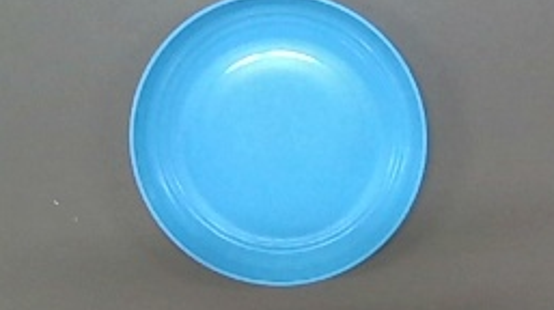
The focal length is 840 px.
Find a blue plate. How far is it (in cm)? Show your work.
Pixel: (277, 119)
Endpoints: (130, 138), (425, 138)
Size in pixels = 425 - 130 = 295 px
True size: about 19.7 cm
Distance = focal length * true size / size in pixels = 840 * 19.7 / 295 = 56.1 cm
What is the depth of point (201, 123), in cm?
56.9
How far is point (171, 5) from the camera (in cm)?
56.2
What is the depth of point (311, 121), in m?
0.571
